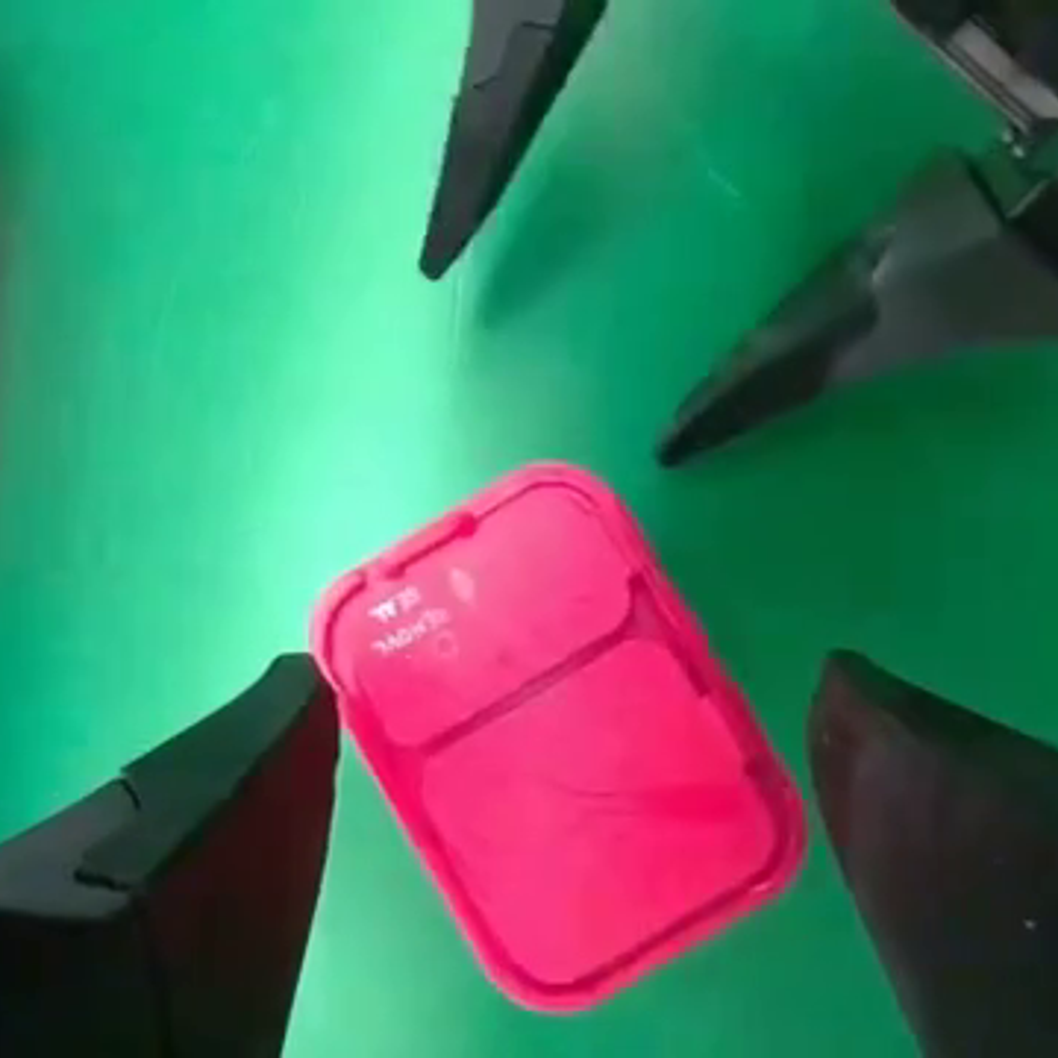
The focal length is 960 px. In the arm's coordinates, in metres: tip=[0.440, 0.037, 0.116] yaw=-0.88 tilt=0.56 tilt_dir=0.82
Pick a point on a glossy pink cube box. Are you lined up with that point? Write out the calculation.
Glossy pink cube box: pixel (574, 765)
Spot straight below the gripper: (569, 707)
Error right in the picture ≈ 0.000 m
Error up in the picture ≈ -0.008 m
Picture right, in the arm's axes = (cos(yaw), sin(yaw)) = (cos(-0.88), sin(-0.88)) = (0.637, -0.771)
Picture up, in the arm's axes = (-sin(yaw), cos(yaw)) = (0.771, 0.637)
Move = error right × picture right + error up × picture up = 0.000 × (0.637, -0.771) + (-0.008) × (0.771, 0.637) = (-0.006, -0.005) m
Target = tip + move = (0.440, 0.037) + (-0.006, -0.005) = (0.434, 0.032) m
Distance to move = √((-0.006)² + (-0.005)²) = 0.008 m
Lined up (within 0.02 m)? 0.008 < 0.02, so yes
